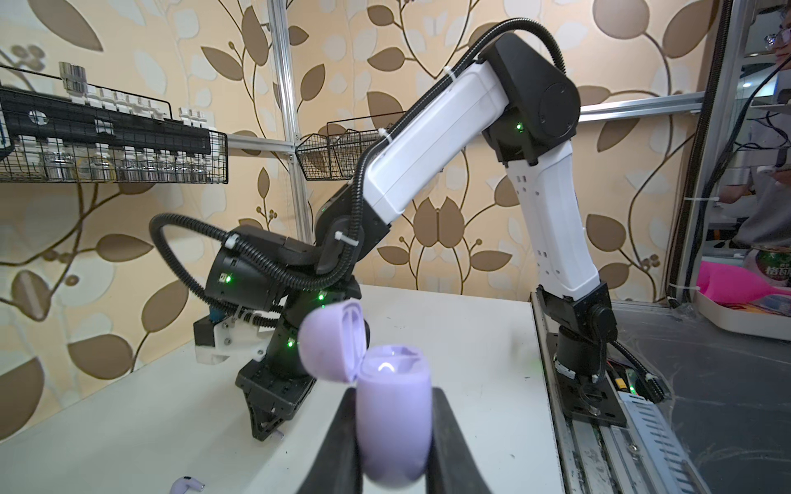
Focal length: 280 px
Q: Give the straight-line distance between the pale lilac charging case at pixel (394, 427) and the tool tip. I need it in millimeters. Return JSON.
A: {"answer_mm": 32}
